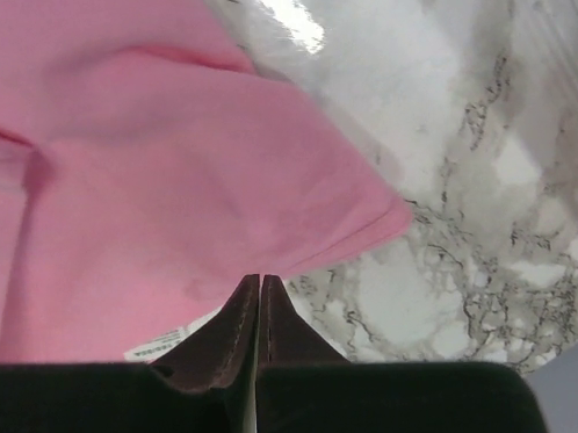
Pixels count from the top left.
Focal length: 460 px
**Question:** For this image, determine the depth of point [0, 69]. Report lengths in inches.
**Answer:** Estimated at 5 inches.

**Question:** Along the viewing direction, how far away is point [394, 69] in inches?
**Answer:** About 7 inches from the camera.

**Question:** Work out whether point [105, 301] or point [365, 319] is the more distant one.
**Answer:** That would be point [365, 319].

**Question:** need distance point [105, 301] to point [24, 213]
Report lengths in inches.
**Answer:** It comes to 2 inches.

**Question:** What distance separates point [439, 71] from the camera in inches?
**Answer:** It's roughly 7 inches from the lens.

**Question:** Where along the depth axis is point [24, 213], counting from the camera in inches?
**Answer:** I'd estimate 6 inches.

